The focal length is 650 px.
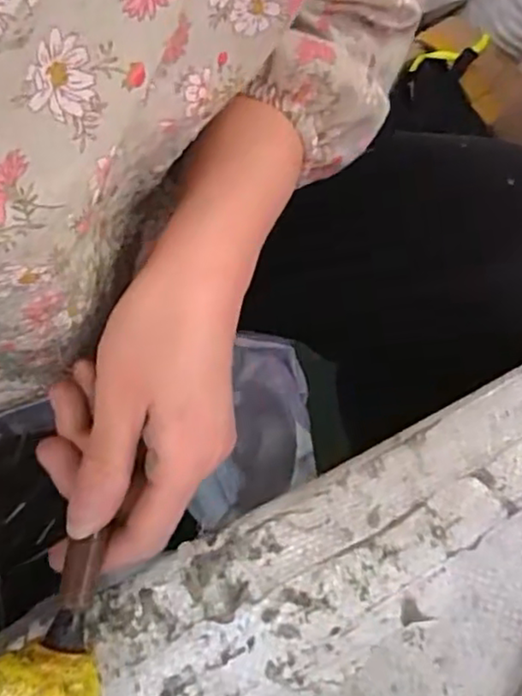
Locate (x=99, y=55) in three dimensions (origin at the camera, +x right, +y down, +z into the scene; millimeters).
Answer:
(-44, -79, 166)

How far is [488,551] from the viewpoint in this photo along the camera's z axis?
0.938ft

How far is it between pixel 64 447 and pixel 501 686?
0.647ft

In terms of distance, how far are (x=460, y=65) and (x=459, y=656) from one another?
2.371 ft

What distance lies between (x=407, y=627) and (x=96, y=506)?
5.34 inches

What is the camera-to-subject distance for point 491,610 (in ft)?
0.92

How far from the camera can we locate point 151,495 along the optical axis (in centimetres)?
24.0

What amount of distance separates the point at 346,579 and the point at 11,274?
17.7 cm

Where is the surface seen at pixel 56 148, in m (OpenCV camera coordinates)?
(-0.057, -0.056, 0.172)

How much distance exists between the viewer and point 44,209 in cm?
18.0

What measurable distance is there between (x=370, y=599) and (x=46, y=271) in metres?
0.18

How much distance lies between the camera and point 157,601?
26.0cm

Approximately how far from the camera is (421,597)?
27.6 centimetres

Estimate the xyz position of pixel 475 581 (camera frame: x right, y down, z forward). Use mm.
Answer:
(88, 95, 282)

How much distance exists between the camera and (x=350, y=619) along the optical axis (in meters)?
0.27

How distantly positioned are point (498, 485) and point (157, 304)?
0.17 meters

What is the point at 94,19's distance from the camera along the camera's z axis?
0.16 metres

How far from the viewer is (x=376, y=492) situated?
0.940ft
